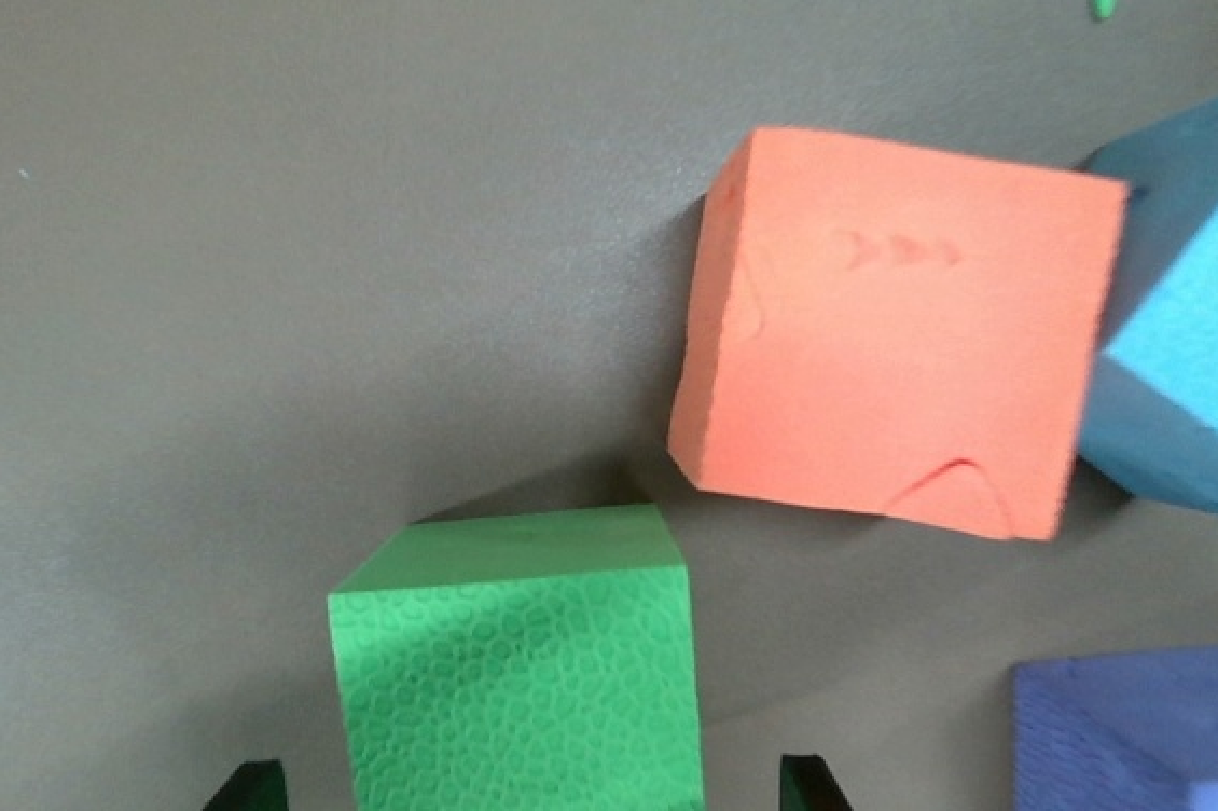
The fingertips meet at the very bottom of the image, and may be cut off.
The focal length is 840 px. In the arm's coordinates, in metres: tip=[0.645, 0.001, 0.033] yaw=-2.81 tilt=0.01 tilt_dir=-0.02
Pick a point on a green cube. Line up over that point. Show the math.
Green cube: pixel (524, 736)
Spot straight below the gripper: (534, 773)
Error right in the picture ≈ 0.000 m
Error up in the picture ≈ 0.018 m
Picture right, in the arm's axes = (cos(yaw), sin(yaw)) = (cos(-2.81), sin(-2.81)) = (-0.946, -0.326)
Picture up, in the arm's axes = (-sin(yaw), cos(yaw)) = (0.326, -0.946)
Move = error right · picture right + error up · picture up = 0.000 · (-0.946, -0.326) + 0.018 · (0.326, -0.946) = (0.006, -0.017) m
Target = tip + move = (0.645, 0.001) + (0.006, -0.017) = (0.651, -0.016) m
Length of the move = √(0.006² + (-0.017)²) = 0.018 m
Lined up to begin with (within 0.02 m)? 0.018 < 0.02, so yes
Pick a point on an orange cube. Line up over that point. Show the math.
Orange cube: pixel (891, 337)
Spot straight below the gripper: (534, 773)
Error right in the picture ≈ 0.062 m
Error up in the picture ≈ 0.084 m
Picture right, in the arm's axes = (cos(yaw), sin(yaw)) = (cos(-2.81), sin(-2.81)) = (-0.946, -0.326)
Picture up, in the arm's axes = (-sin(yaw), cos(yaw)) = (0.326, -0.946)
Move = error right · picture right + error up · picture up = 0.062 · (-0.946, -0.326) + 0.084 · (0.326, -0.946) = (-0.031, -0.100) m
Target = tip + move = (0.645, 0.001) + (-0.031, -0.100) = (0.614, -0.099) m
Length of the move = √((-0.031)² + (-0.100)²) = 0.105 m
Lined up to begin with (within 0.02 m)? 0.105 ≥ 0.02, so no
